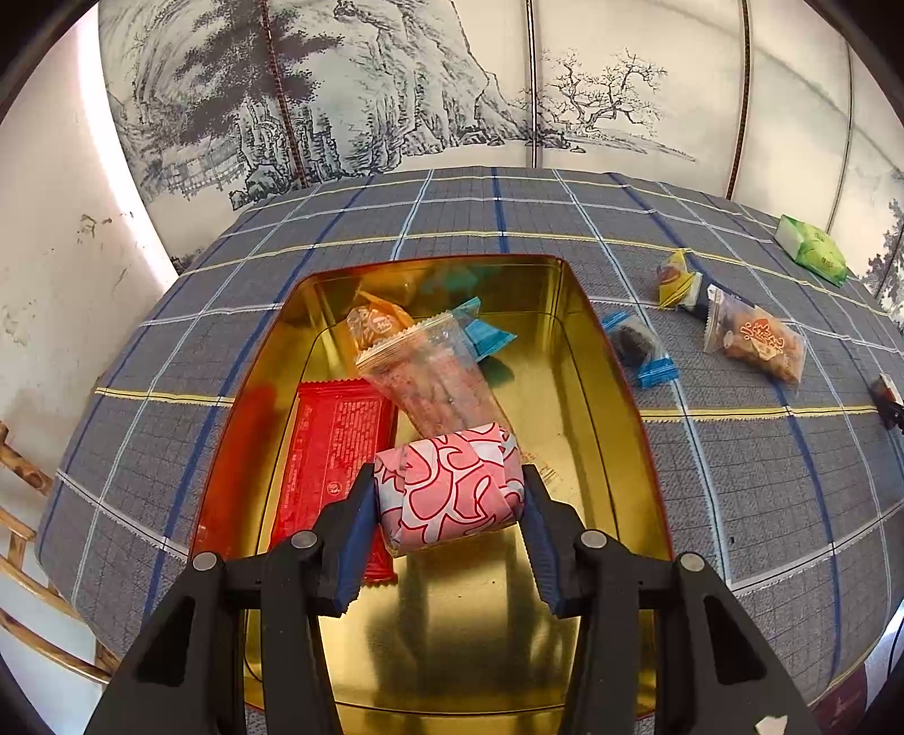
Looking at this image, is the yellow sweet at column 673, row 280 placed to the right or the left of the pink-and-white patterned snack?
Right
If someone dragged the pink-and-white patterned snack to the gold tin at column 594, row 334, would that drag bring the object closer to the camera or farther from it?
Farther
Direction in the image for moving the pink-and-white patterned snack to the orange sweet at column 376, row 325? Answer up or down.
Up
left or right: which way does the orange sweet at column 376, row 325 go to reach the gold tin at column 594, row 334?
Right
Given the blue sweet at column 486, row 337, is the red flat packet down or up from it in the picture?
Down
Compared to the yellow sweet at column 673, row 280, is the red flat packet down or up on screen?
Down
The blue-ended dark sweet at column 639, row 351: which way does the pink-and-white patterned snack have to move to get there, right or left?
Right
Versus the blue sweet at column 486, row 337, is the red flat packet further right or further left in the image?
Left
